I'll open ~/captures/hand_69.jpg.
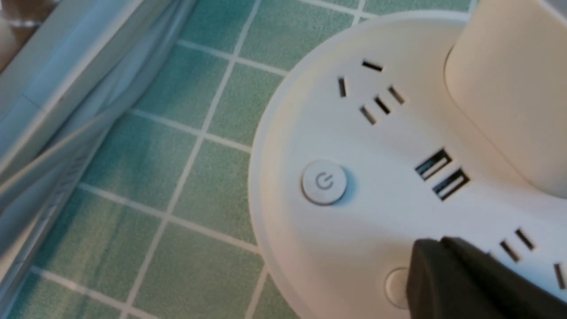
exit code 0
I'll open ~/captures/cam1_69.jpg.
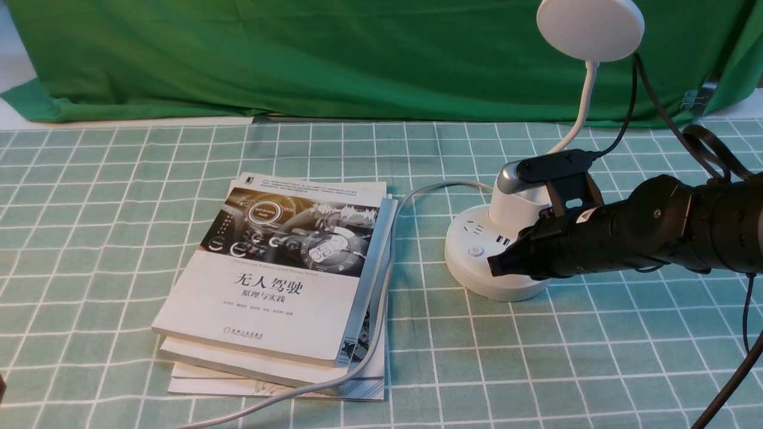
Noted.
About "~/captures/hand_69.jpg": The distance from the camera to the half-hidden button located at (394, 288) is 123 mm.
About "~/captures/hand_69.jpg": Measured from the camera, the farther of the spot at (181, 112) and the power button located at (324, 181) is the spot at (181, 112).
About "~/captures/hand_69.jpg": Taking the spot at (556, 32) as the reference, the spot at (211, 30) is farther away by 97 mm.
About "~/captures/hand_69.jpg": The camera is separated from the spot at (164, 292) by 158 mm.
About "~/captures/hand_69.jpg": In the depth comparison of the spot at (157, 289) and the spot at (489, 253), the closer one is the spot at (489, 253).
